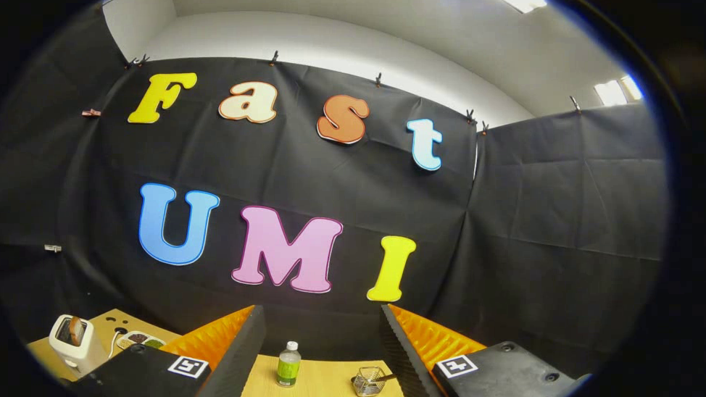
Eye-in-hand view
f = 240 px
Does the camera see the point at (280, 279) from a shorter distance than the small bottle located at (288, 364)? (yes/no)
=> no
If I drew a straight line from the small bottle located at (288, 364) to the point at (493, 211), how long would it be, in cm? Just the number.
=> 101.3
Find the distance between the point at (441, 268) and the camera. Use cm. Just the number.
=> 95.8
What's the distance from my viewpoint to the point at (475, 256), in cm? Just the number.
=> 91.6
